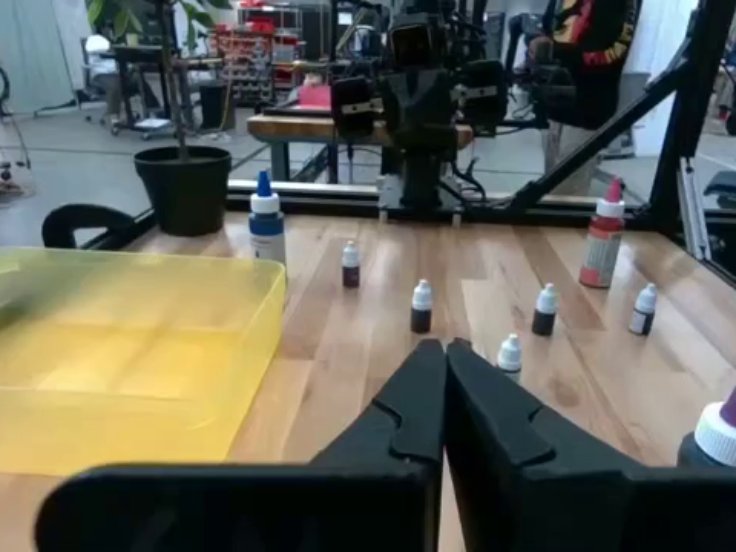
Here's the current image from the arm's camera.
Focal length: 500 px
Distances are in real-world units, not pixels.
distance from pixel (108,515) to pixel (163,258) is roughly seventeen inches
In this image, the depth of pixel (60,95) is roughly one hundred eighty-three inches.
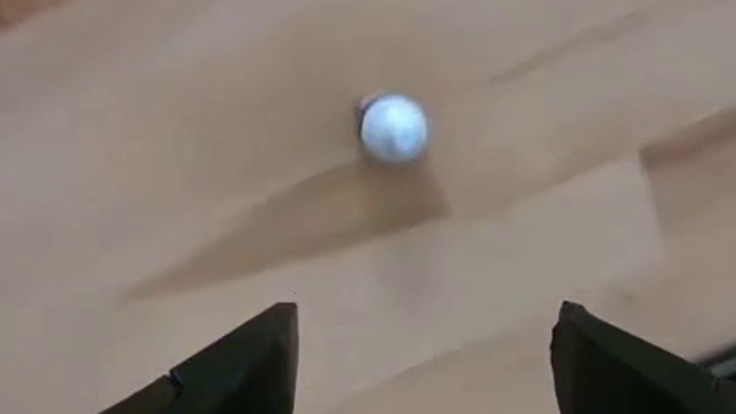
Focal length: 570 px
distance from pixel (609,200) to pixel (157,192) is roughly six inches
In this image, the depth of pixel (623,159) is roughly eight inches.
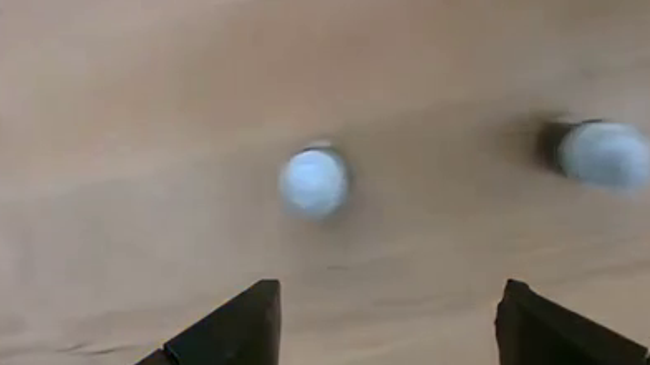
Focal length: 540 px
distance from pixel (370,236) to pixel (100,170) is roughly four inches
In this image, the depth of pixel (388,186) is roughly seven inches.
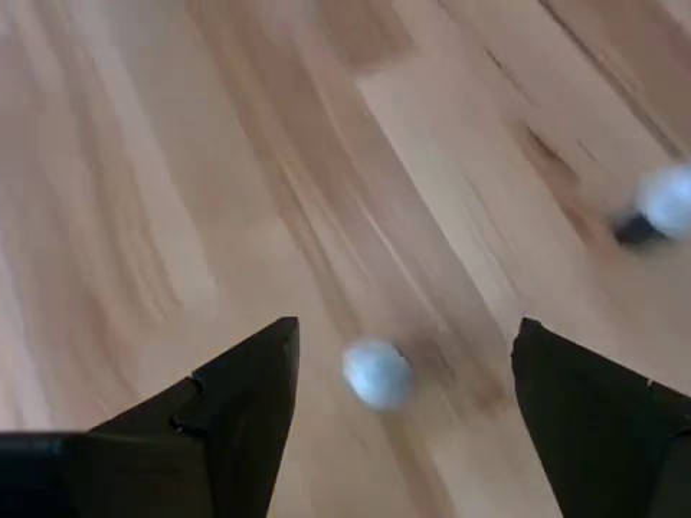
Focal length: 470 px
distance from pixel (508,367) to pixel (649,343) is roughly two inches
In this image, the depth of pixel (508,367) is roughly six inches.
